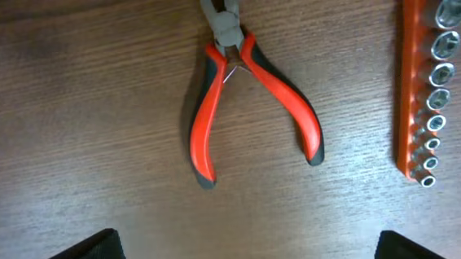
Input: How far is the pliers from the tool's pointing line, up or down, in the wrist camera image? (in m)
Output: Around 0.073 m up, I think.
Input: Figure out whether the pliers lies left or right of the hand.
Output: For the pliers, it's left.
Input: What's the range from the camera to the pliers? (in m)
Output: The depth is 0.121 m.
